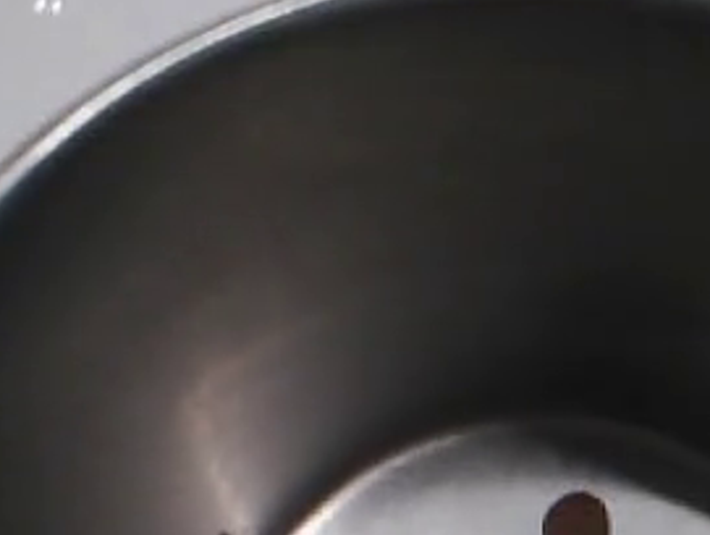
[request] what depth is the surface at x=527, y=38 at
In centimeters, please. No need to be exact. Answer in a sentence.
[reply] The camera is separated from the surface at x=527, y=38 by 10 centimetres.
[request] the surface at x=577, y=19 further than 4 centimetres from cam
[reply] Yes
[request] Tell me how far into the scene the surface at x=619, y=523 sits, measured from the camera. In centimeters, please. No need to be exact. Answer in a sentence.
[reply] The distance from the camera to the surface at x=619, y=523 is 10 centimetres.
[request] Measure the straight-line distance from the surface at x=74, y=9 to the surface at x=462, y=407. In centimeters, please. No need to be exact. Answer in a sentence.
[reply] Taking depth into account, the surface at x=74, y=9 and the surface at x=462, y=407 are 16 centimetres apart.
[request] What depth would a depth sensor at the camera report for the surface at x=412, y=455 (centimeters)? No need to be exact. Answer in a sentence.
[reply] In this image, the depth of the surface at x=412, y=455 is roughly 12 centimetres.
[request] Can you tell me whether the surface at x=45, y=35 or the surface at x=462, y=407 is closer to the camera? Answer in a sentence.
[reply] The surface at x=45, y=35 and the surface at x=462, y=407 differ in depth, and the closer of them is the surface at x=462, y=407.
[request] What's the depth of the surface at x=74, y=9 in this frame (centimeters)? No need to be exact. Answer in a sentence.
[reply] The surface at x=74, y=9 lies at roughly 26 centimetres from the camera.
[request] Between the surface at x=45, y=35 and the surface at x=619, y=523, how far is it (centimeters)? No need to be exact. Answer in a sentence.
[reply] The straight-line distance between the surface at x=619, y=523 and the surface at x=45, y=35 is 19 centimetres.
